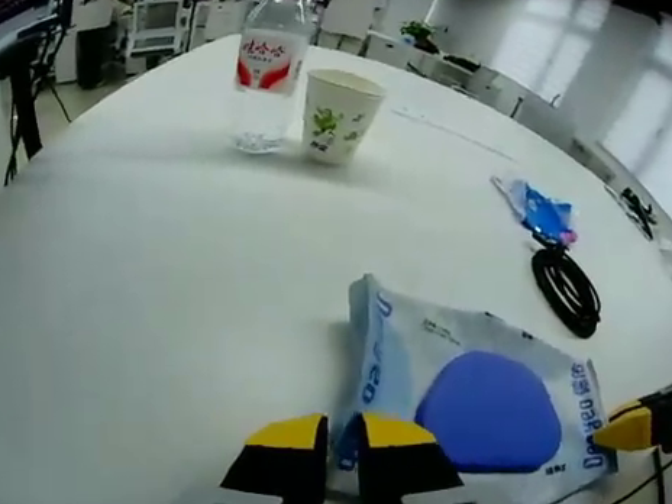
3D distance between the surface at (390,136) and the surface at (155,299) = 34.0 cm
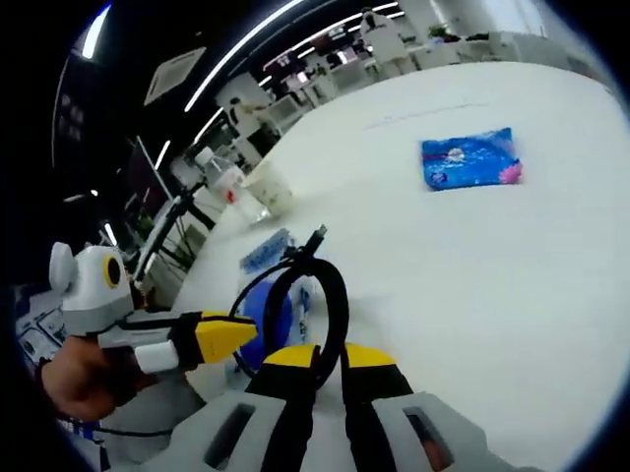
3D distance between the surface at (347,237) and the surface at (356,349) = 15.7 cm
